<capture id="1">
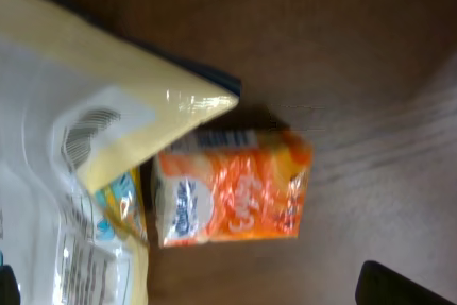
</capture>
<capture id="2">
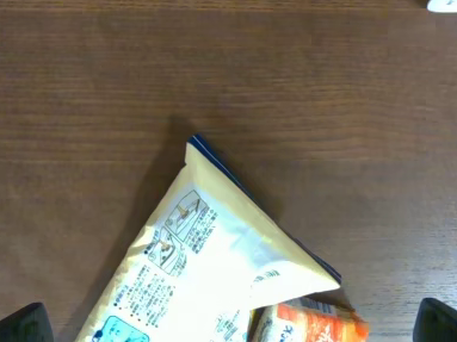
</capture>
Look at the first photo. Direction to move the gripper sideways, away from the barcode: right.
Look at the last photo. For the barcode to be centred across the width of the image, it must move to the left.
